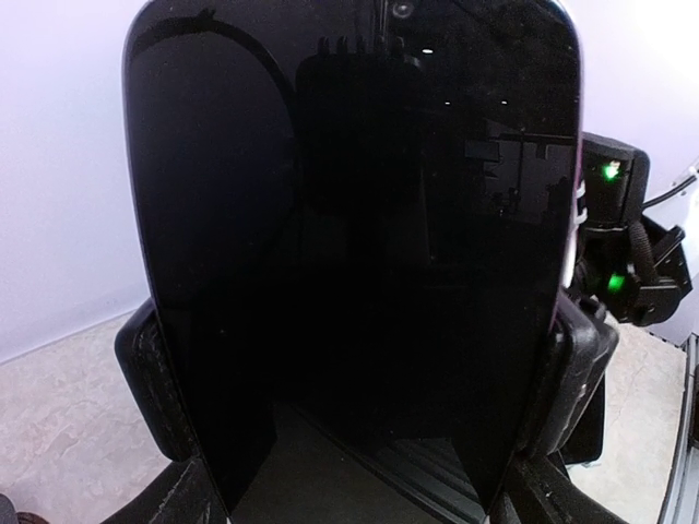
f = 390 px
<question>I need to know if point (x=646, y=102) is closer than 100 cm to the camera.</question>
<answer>yes</answer>
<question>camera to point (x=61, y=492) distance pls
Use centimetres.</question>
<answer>26 cm</answer>
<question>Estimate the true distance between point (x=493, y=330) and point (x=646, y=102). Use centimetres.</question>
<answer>71 cm</answer>
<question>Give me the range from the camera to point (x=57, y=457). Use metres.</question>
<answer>0.29 m</answer>
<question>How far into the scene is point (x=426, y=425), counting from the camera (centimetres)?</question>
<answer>7 cm</answer>
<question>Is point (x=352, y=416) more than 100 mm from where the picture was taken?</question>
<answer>no</answer>
